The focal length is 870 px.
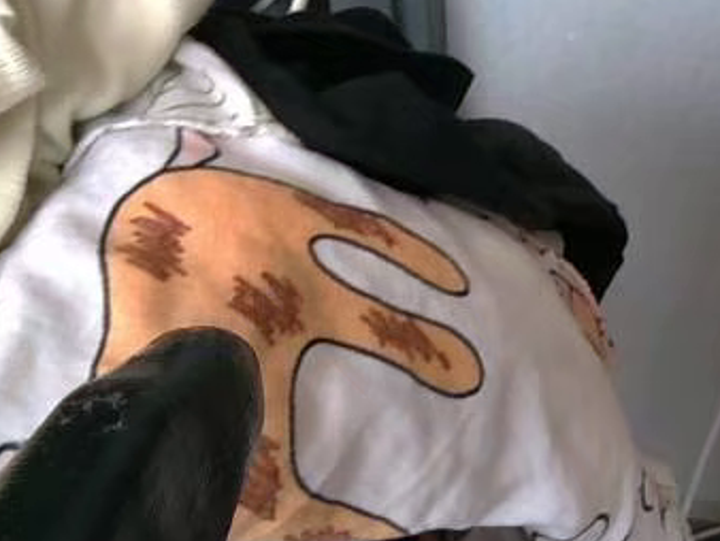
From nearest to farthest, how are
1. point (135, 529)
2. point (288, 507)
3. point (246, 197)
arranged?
point (135, 529)
point (288, 507)
point (246, 197)

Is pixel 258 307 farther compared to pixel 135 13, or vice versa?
pixel 135 13

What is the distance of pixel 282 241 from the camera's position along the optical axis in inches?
6.72

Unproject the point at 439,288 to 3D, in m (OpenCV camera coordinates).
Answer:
(0.017, 0.004, 0.181)

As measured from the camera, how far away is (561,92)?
0.70m

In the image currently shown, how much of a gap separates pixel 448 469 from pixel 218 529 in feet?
0.25

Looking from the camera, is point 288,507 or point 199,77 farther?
point 199,77

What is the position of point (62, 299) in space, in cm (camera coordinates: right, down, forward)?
(-5.2, 0.5, 16.1)

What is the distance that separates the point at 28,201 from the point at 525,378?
0.11 meters

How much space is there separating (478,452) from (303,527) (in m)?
0.04

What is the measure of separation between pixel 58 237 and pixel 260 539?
0.07 m

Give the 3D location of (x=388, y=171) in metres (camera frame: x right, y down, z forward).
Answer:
(0.007, -0.023, 0.205)

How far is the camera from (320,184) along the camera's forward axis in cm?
19.0

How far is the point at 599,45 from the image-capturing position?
0.67m

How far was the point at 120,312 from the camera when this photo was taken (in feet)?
0.52

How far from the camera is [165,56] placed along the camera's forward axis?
0.20m

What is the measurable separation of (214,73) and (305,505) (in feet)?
0.35

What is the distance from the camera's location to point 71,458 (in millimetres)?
71

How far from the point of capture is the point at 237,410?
0.10 m

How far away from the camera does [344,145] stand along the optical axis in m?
0.20

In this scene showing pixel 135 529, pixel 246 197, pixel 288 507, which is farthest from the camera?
pixel 246 197

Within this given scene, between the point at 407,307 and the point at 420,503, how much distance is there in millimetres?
39

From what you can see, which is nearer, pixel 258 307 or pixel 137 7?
pixel 258 307
